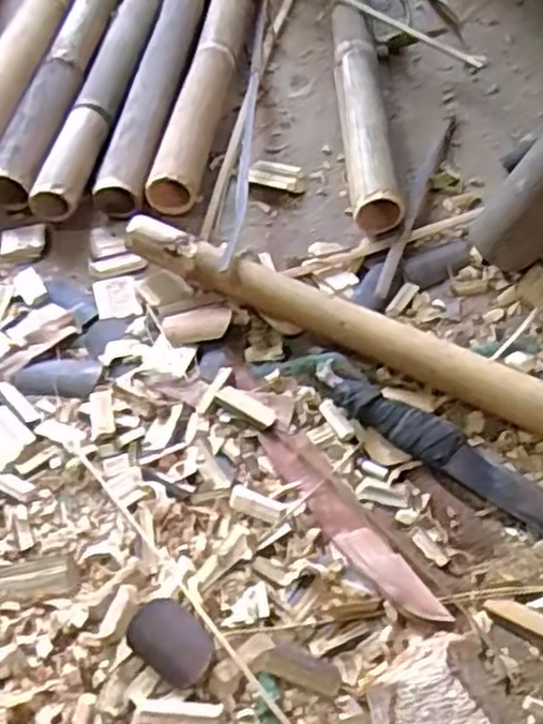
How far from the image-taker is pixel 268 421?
0.619 m

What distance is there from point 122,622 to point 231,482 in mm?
124

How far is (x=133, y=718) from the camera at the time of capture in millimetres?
509

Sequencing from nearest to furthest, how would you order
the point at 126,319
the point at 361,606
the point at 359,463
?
the point at 361,606 → the point at 359,463 → the point at 126,319

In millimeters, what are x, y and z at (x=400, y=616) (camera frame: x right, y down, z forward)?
(90, 175, 527)

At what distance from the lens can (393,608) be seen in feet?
1.733

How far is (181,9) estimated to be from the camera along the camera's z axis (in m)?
0.942

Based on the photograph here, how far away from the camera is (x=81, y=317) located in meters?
0.699

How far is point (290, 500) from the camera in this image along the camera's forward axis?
58.1 cm

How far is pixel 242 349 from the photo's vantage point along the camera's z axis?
665 mm

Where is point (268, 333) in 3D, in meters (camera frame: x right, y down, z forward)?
(-0.002, -0.026, 0.680)

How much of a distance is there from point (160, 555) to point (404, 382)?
0.780 feet

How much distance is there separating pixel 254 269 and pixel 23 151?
30.1cm

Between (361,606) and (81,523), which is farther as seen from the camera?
(81,523)

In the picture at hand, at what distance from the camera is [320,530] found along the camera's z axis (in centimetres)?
56.9

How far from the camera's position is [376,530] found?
568mm

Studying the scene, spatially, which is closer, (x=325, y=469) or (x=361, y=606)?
(x=361, y=606)

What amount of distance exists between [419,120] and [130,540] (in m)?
0.554

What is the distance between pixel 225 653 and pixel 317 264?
34.8 cm

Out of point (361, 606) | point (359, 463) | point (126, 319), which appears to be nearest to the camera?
point (361, 606)

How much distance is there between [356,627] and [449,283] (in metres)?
0.320

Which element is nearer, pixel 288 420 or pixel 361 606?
pixel 361 606

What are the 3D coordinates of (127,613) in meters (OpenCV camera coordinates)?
(-0.097, 0.171, 0.539)
